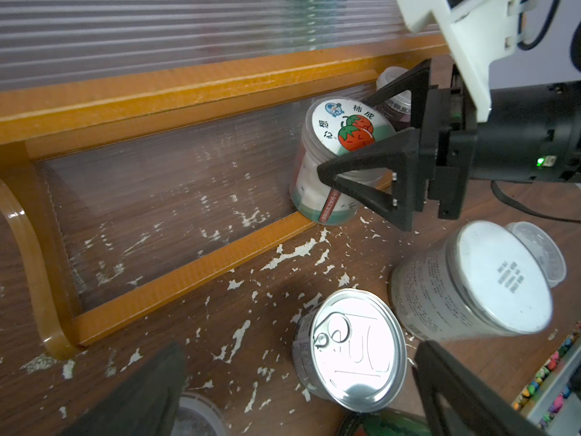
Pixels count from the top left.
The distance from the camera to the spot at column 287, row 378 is 21.0 cm.
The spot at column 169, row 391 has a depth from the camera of 8.8 cm.
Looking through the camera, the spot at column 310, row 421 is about 20.1 cm away.
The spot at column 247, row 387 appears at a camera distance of 20.2 cm.
